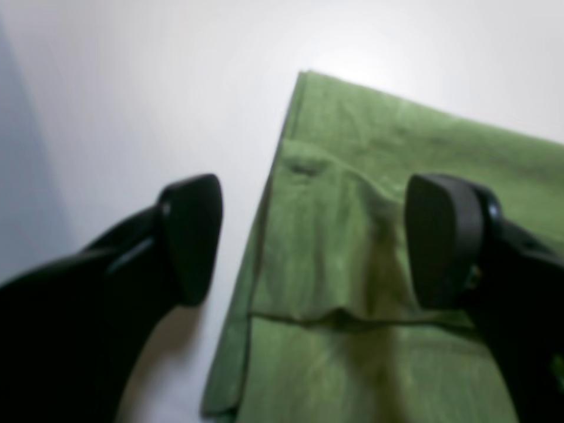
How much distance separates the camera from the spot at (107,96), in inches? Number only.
6.5
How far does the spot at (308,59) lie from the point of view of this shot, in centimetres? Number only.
16.8
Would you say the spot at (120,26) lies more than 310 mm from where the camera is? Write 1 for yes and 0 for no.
0
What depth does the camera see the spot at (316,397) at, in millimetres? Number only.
140
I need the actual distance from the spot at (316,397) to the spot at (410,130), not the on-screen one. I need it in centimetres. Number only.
13.7
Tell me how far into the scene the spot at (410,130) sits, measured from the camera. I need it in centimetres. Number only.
16.0
